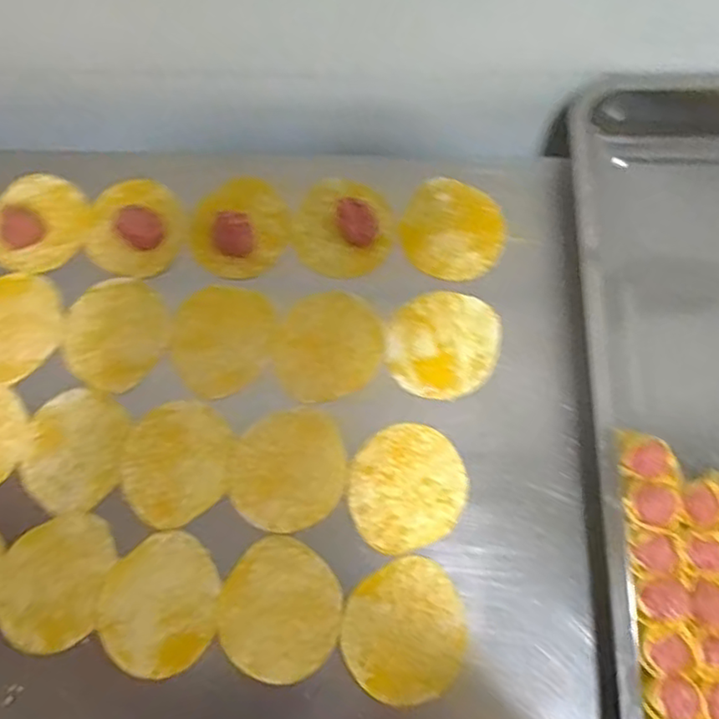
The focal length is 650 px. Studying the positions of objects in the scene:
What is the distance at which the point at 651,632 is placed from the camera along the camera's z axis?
0.403 metres

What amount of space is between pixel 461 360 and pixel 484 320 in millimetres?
37

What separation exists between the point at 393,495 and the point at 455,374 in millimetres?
98

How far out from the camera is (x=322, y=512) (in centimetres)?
46.8

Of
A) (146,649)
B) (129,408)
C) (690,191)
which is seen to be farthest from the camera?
(690,191)

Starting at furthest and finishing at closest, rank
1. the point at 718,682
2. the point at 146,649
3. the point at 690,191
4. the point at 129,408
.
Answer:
the point at 690,191
the point at 129,408
the point at 146,649
the point at 718,682

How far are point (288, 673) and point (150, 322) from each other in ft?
0.890

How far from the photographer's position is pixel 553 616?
444 millimetres

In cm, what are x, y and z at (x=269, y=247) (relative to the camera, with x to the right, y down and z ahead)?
(-7.2, -9.0, 52.7)

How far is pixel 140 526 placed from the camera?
478 mm

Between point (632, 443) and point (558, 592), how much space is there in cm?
11.4

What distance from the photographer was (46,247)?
539 millimetres

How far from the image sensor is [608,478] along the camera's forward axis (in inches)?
16.15

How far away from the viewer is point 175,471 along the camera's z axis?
19.12 inches

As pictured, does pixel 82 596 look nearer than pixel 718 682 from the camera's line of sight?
No

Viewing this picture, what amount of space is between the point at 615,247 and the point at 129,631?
69.5 centimetres

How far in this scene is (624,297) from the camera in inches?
33.30

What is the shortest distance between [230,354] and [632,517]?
0.308 metres

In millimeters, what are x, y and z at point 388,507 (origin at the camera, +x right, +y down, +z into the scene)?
(21, 104, 467)

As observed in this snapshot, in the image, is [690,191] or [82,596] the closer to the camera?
[82,596]

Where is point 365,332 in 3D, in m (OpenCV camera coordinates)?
(0.005, -0.021, 0.498)

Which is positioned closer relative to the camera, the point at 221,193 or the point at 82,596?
the point at 82,596

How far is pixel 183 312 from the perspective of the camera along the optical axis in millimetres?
515
